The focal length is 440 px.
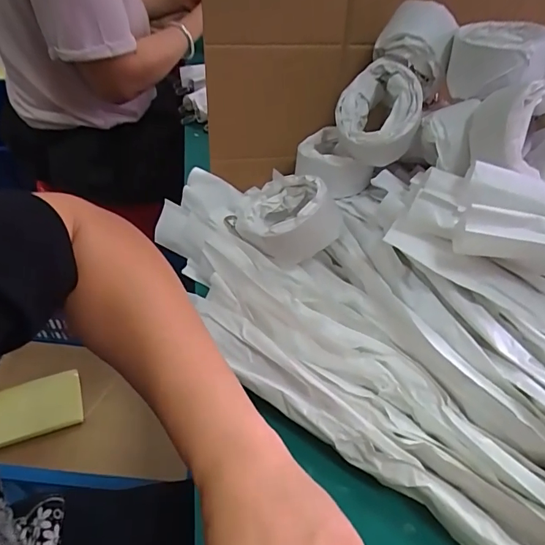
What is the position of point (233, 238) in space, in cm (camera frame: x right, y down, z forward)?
(-4.5, -3.9, 50.4)

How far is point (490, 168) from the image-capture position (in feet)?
1.221

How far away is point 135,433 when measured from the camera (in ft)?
3.442

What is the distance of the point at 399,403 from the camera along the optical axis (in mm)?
397

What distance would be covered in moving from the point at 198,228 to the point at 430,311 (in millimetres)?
268

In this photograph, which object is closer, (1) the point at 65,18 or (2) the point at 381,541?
(2) the point at 381,541

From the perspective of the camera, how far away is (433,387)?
38.3cm

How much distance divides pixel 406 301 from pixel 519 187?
13.3 cm

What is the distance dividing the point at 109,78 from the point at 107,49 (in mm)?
49

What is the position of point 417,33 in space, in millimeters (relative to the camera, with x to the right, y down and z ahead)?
(144, -237, 440)

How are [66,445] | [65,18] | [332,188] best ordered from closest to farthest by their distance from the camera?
1. [332,188]
2. [65,18]
3. [66,445]

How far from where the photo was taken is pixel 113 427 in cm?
107.6

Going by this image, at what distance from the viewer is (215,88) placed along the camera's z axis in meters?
0.541

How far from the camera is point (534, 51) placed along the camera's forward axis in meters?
0.408

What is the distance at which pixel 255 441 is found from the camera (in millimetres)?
248

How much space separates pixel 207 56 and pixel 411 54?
0.796 feet

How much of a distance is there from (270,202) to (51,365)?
1.059 metres

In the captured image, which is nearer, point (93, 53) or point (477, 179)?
point (477, 179)

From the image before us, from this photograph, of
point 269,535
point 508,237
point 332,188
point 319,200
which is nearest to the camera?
point 269,535

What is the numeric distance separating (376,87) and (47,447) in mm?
1083

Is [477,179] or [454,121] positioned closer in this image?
[477,179]

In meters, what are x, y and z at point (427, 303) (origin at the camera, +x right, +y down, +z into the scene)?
(0.141, 0.028, 0.403)

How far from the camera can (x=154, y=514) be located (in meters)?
0.485
